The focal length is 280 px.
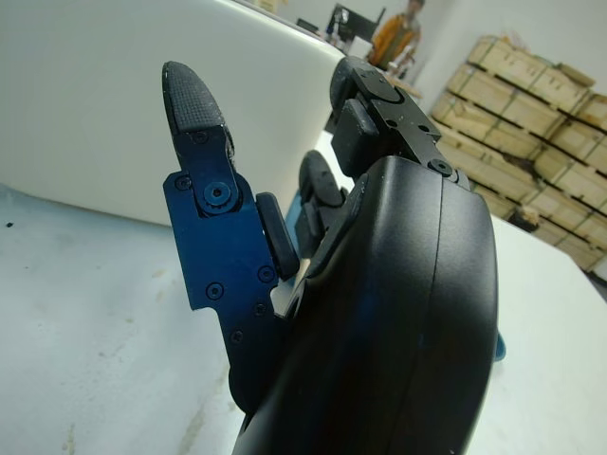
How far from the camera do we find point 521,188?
2361 mm

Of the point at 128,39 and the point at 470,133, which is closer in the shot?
the point at 128,39

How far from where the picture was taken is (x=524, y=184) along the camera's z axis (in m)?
2.340

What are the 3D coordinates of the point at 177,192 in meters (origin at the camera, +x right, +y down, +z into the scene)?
(-0.030, -0.008, 0.073)

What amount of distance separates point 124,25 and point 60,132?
80 mm

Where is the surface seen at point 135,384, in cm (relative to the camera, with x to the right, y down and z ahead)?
(-8.2, 8.3, 14.6)

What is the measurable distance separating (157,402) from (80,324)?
62 millimetres

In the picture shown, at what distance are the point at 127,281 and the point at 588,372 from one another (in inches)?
20.72

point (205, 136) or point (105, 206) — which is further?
point (105, 206)

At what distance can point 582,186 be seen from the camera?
2.167 m

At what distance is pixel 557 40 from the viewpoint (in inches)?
95.02

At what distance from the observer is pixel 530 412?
0.263m

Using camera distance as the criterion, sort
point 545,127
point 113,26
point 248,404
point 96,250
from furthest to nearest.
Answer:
1. point 545,127
2. point 96,250
3. point 113,26
4. point 248,404

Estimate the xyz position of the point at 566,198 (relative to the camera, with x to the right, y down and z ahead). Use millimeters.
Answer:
(2187, -192, 2239)

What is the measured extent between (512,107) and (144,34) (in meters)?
3.042

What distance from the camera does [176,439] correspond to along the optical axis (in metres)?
0.135

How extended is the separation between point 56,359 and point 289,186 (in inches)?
6.88

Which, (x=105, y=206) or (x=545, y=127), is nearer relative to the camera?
(x=105, y=206)

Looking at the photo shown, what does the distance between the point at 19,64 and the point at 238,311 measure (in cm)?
19.4

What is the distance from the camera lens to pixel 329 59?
0.173 meters

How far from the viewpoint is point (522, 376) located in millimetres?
294

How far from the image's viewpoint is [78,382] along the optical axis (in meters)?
0.137

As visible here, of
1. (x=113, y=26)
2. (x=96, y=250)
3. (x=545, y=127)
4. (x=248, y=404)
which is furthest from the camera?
(x=545, y=127)
